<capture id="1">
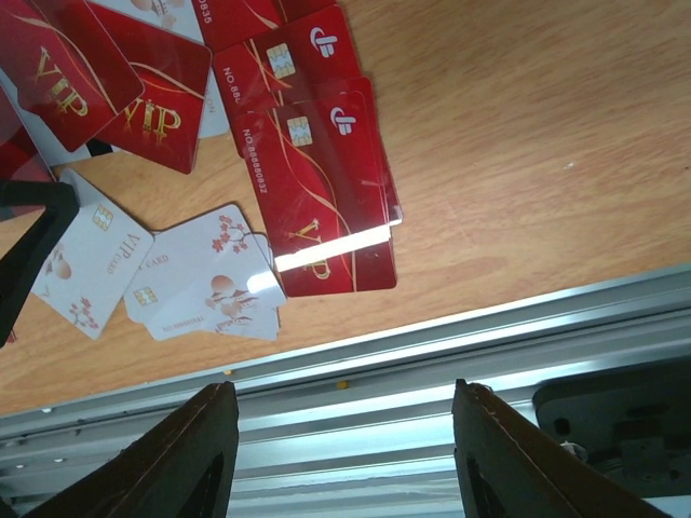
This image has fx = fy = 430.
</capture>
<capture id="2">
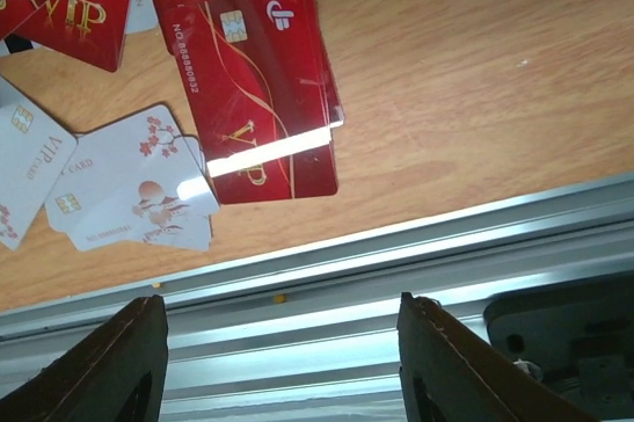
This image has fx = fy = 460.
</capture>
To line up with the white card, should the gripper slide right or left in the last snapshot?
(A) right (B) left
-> (B)
